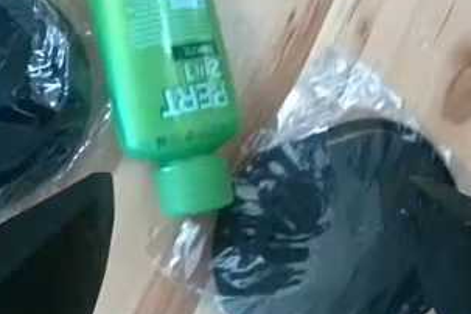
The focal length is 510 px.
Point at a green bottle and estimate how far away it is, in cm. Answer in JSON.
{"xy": [159, 41], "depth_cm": 14.3}
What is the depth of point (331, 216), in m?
0.17
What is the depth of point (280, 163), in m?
0.17
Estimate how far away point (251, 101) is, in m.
0.17
